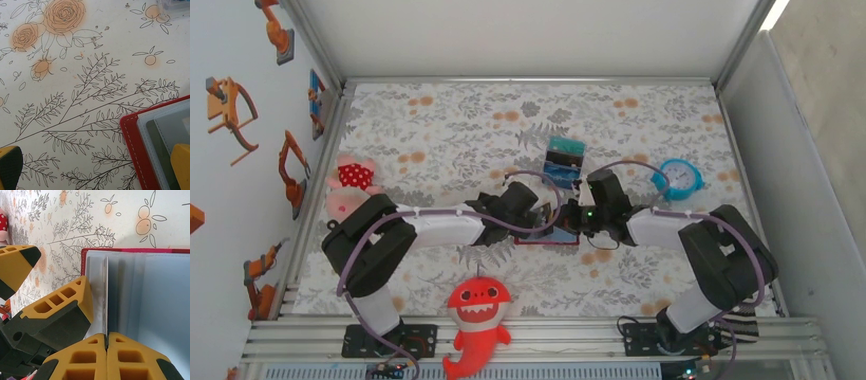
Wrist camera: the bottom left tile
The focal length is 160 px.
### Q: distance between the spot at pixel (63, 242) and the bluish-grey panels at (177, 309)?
16.5cm

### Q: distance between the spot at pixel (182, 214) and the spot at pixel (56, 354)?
10.0cm

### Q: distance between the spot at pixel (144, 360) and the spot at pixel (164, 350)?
5.0cm

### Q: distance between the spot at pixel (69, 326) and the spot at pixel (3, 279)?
12.2cm

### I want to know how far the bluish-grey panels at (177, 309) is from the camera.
9.3cm

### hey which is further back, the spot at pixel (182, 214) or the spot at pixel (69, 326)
the spot at pixel (69, 326)

